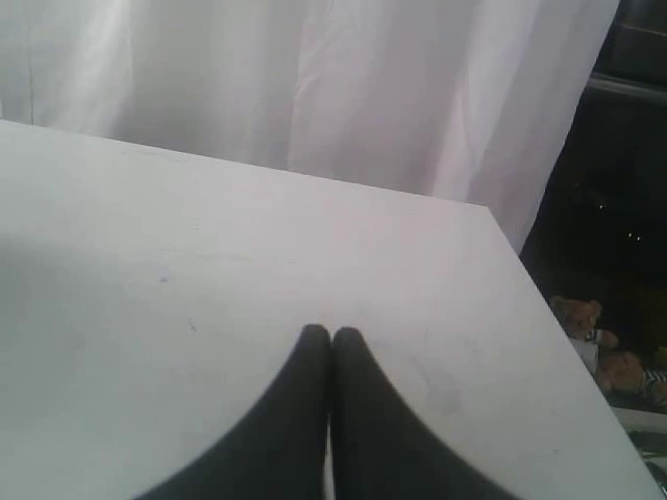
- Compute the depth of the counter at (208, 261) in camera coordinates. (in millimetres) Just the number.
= 497
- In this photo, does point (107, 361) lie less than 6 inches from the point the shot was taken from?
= No.
